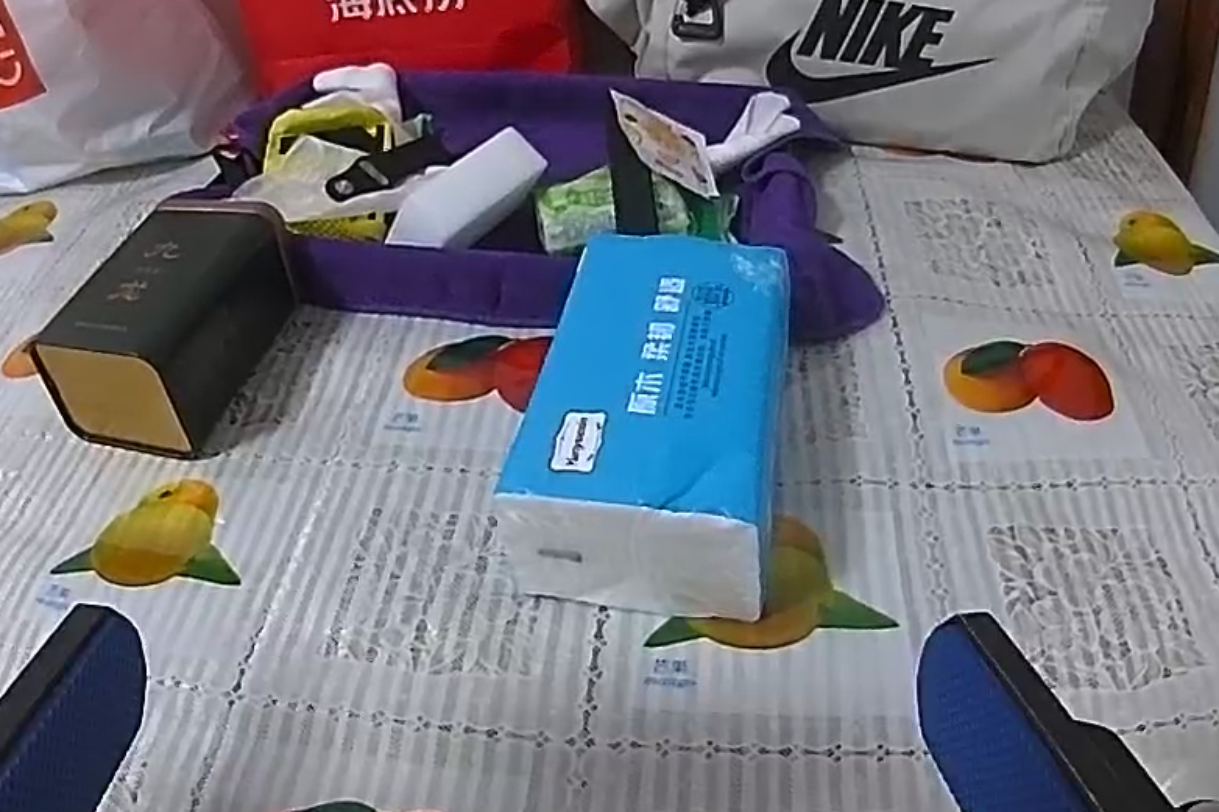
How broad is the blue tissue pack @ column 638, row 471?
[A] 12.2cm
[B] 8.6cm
B
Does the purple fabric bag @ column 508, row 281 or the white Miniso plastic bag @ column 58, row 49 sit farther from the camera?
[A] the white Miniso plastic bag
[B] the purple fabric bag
A
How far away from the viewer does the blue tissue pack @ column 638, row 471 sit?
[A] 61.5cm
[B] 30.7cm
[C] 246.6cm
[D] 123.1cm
B
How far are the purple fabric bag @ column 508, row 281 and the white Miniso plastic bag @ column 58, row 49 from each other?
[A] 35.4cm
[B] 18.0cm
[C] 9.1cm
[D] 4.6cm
A
